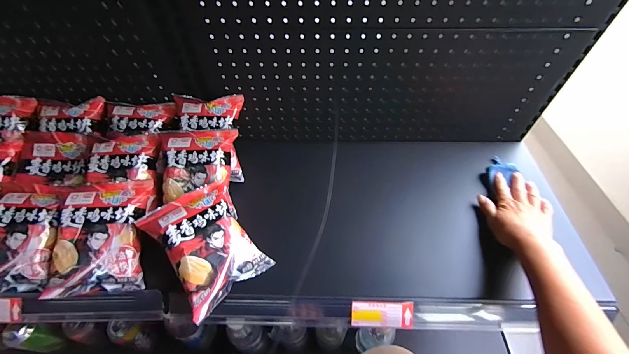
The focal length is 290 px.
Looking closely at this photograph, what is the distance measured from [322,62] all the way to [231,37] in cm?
15.8

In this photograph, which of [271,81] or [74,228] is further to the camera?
[271,81]

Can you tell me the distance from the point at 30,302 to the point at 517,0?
0.864 m

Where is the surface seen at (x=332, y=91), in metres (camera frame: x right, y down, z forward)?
(0.034, -0.165, 0.564)

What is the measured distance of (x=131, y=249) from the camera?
452 millimetres

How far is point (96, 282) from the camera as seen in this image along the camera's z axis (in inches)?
17.28

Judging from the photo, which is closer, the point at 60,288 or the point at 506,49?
the point at 60,288

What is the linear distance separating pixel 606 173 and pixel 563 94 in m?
0.376

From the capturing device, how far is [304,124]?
63.4 centimetres

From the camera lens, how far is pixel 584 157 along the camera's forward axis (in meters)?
1.176

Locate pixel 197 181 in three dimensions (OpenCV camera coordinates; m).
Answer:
(-0.202, 0.007, 0.507)

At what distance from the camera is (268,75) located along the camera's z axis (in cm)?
54.2

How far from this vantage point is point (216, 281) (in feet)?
1.393

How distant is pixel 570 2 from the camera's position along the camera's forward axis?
17.17 inches

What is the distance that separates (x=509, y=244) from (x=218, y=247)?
0.455 m

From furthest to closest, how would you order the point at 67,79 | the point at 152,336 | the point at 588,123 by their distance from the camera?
1. the point at 588,123
2. the point at 152,336
3. the point at 67,79

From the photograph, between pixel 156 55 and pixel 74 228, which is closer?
pixel 74 228

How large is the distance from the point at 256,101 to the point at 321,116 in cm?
13.6

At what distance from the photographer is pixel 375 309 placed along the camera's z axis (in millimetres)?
450

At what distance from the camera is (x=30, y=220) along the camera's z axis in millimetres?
453

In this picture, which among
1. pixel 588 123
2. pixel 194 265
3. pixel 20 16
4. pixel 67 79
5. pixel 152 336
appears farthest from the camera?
pixel 588 123

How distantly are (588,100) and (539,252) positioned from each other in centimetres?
121.2

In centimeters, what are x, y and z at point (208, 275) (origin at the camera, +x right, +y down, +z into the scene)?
(-15.3, 14.2, 42.4)
